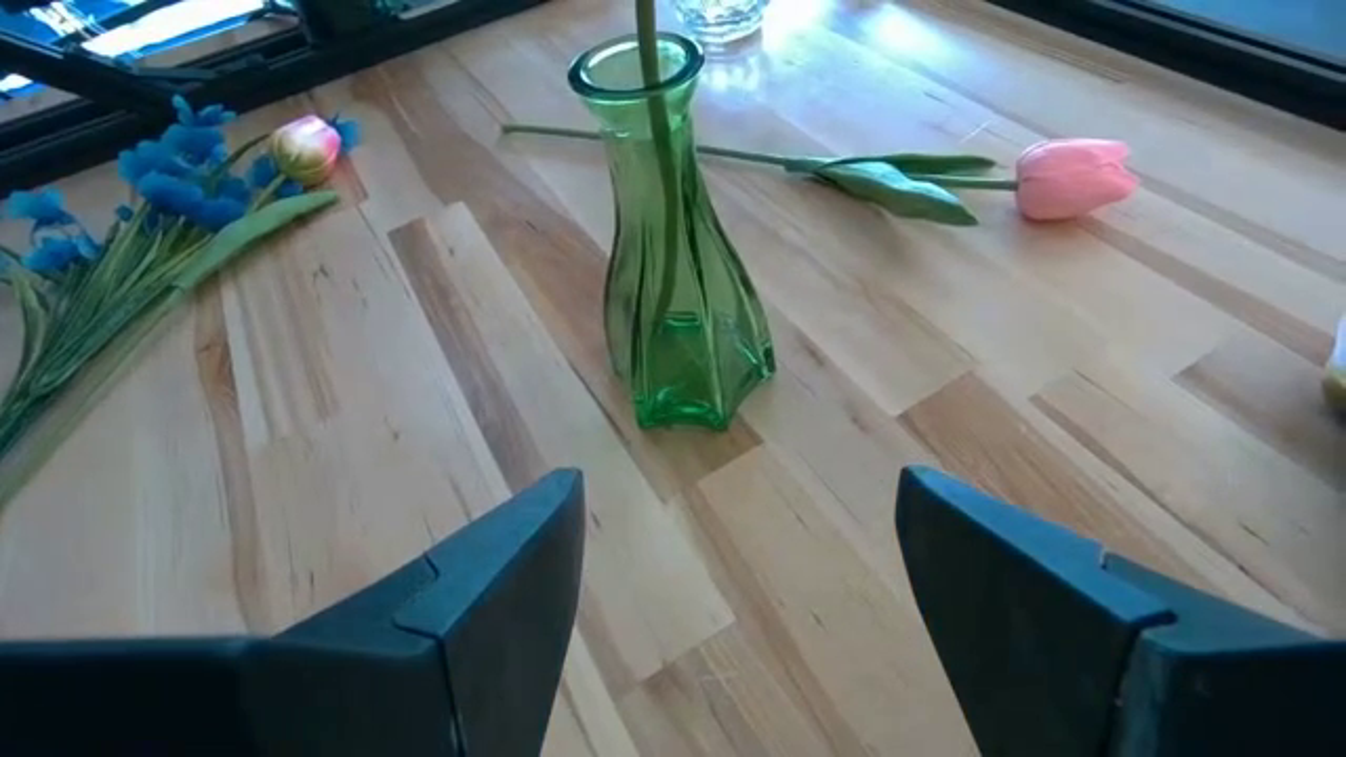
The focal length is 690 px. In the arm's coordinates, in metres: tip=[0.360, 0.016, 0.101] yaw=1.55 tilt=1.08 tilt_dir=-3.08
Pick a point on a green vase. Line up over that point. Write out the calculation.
Green vase: at (684, 318)
Going straight down, the gripper lands at: (786, 706)
Gap right in the picture ≈ -0.022 m
Gap up in the picture ≈ 0.109 m
Picture right, in the arm's axes = (cos(yaw), sin(yaw)) = (cos(1.55), sin(1.55)) = (0.021, 1.000)
Picture up, in the arm's axes = (-sin(yaw), cos(yaw)) = (-1.000, 0.021)
Move = gap right × picture right + gap up × picture up = -0.022 × (0.021, 1.000) + 0.109 × (-1.000, 0.021) = (-0.109, -0.020) m
New position = tip + move = (0.360, 0.016) + (-0.109, -0.020) = (0.251, -0.004) m
Length of the move = √((-0.109)² + (-0.020)²) = 0.111 m
Lined up before moving (within 0.02 m)? 0.111 ≥ 0.02, so no
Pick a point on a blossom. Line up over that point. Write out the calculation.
Blossom: at (1073, 171)
Going straight down, the gripper lands at: (786, 706)
Gap right in the picture ≈ 0.142 m
Gap up in the picture ≈ 0.204 m
Picture right, in the arm's axes = (cos(yaw), sin(yaw)) = (cos(1.55), sin(1.55)) = (0.021, 1.000)
Picture up, in the arm's axes = (-sin(yaw), cos(yaw)) = (-1.000, 0.021)
Move = gap right × picture right + gap up × picture up = 0.142 × (0.021, 1.000) + 0.204 × (-1.000, 0.021) = (-0.201, 0.146) m
New position = tip + move = (0.360, 0.016) + (-0.201, 0.146) = (0.159, 0.162) m
Length of the move = √((-0.201)² + 0.146²) = 0.248 m
Lined up before moving (within 0.02 m)? 0.248 ≥ 0.02, so no
